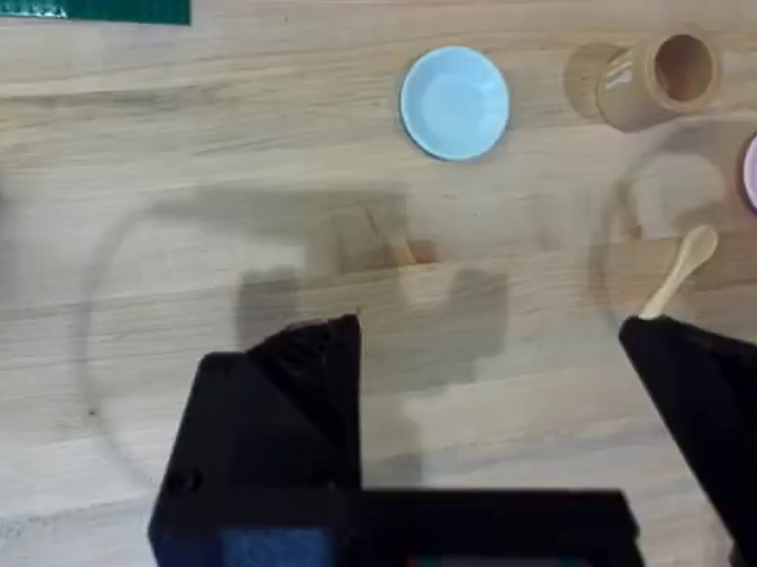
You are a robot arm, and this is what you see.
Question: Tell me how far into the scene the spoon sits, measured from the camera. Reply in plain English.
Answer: The spoon sits 44.7 cm from the camera.

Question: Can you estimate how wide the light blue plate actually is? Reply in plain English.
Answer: In reality, the light blue plate is 8.0 cm wide.

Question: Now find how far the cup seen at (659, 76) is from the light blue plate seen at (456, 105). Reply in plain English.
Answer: Measured point to point, the light blue plate and the cup are 14.8 cm apart.

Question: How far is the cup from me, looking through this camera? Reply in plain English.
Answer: The estimated depth of the cup from the camera is 41.6 cm.

